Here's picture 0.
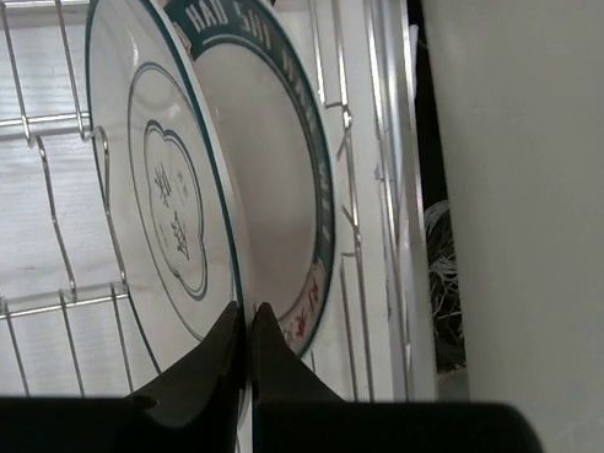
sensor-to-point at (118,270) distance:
306 millimetres
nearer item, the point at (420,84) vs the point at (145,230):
the point at (145,230)
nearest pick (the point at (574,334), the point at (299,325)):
the point at (299,325)
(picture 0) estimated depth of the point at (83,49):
291 millimetres
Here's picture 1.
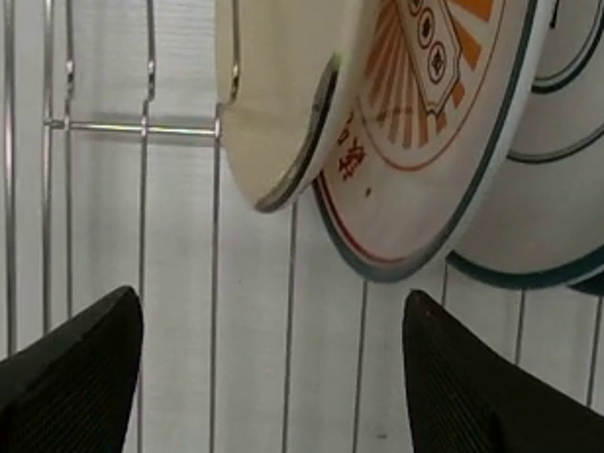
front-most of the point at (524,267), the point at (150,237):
the point at (524,267)
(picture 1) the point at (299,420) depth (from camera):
341 millimetres
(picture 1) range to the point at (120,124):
326 millimetres
